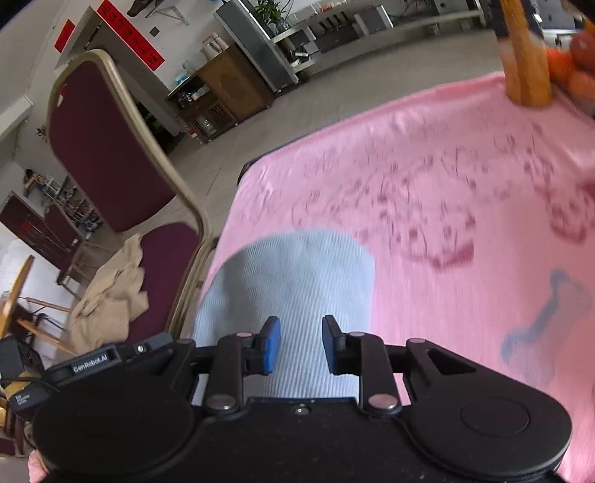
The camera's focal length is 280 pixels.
Is pixel [163, 82] more in the foreground than pixel [273, 48]?
(1) Yes (2) No

2

For this photo, is pixel [349, 127] or pixel [439, 156] closer to the camera?
(1) pixel [349, 127] (2) pixel [439, 156]

2

What's farther from the viewpoint: pixel [122, 309] or pixel [171, 57]?
(1) pixel [122, 309] (2) pixel [171, 57]

2

Give me the depth of pixel [280, 207].
(1) 26.3 inches (2) 17.6 inches

2

In the actual world, pixel [349, 127] is how far from pixel [280, 207]?
(1) 12.4 inches (2) 8.2 inches (3) 5.4 inches (4) 3.5 inches

2

